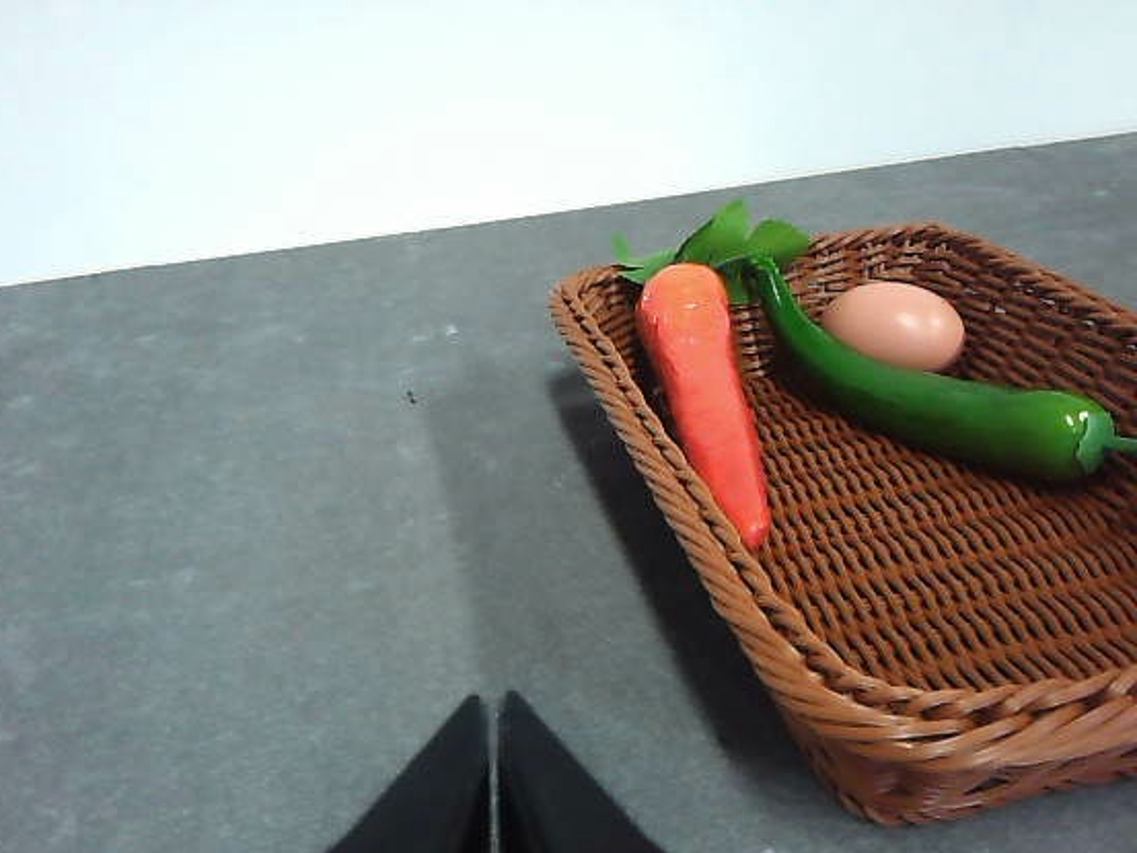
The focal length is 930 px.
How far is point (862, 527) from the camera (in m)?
0.332
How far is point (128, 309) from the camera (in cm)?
64.2
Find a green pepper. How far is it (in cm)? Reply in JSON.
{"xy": [932, 405], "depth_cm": 35.3}
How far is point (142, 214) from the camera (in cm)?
69.3
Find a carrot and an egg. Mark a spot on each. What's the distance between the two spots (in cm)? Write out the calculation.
Carrot: pixel (712, 401), depth ~ 34.9 cm
Egg: pixel (895, 325), depth ~ 39.4 cm
Gap in the image plane ~ 9.4 cm
Depth gap = 39.4 - 34.9 = 4.5 cm
Distance = sqrt(gap in the image plane**2 + depth gap**2) = sqrt(9.4**2 + 4.5**2) = 10.4 cm
